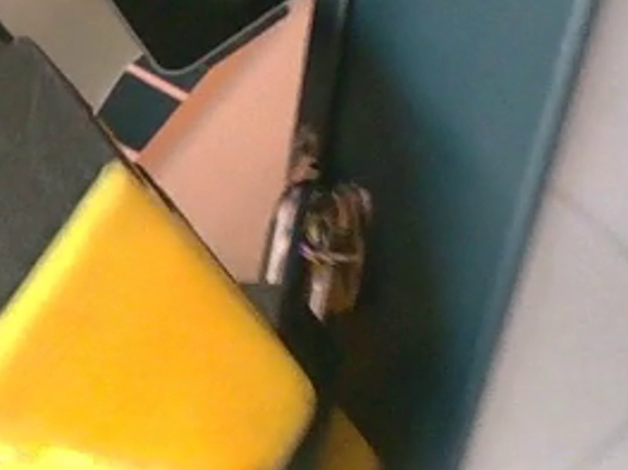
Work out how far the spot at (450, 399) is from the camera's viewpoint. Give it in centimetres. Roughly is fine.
Approx. 12 cm
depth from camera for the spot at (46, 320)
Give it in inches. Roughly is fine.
Approx. 4 in
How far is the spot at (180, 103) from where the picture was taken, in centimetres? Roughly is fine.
Approx. 61 cm
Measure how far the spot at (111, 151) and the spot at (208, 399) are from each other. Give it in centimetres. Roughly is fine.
Approx. 3 cm
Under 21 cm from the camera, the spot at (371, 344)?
Yes
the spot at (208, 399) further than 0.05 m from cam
Yes
